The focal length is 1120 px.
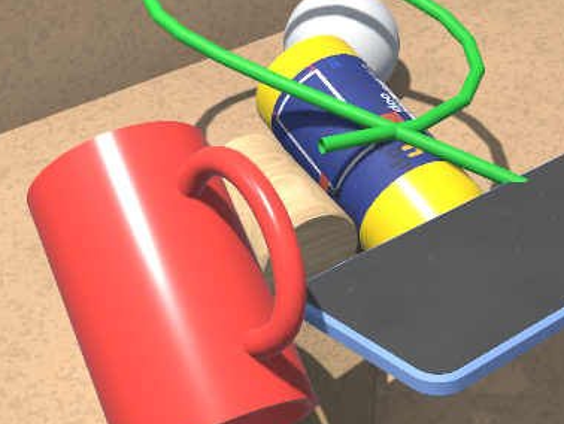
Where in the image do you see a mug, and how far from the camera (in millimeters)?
(175, 294), 362 millimeters

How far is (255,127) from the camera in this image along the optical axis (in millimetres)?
586

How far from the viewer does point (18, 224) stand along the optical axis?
539 millimetres

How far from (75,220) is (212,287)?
53 mm

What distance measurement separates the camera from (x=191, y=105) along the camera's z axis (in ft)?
1.974

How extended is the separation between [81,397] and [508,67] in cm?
30.1

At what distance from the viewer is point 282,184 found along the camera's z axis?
1.480ft

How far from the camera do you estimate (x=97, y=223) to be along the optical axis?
14.69 inches

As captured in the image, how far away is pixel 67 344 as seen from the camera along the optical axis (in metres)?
0.483

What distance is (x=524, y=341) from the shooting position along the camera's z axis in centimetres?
35.5

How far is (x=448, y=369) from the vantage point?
13.44 inches

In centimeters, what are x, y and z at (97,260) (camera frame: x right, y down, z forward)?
(-6.2, 1.6, 37.1)

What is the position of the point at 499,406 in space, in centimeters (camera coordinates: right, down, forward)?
(8.8, 7.9, 45.2)

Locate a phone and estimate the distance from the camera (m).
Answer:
(508, 269), 0.389 m
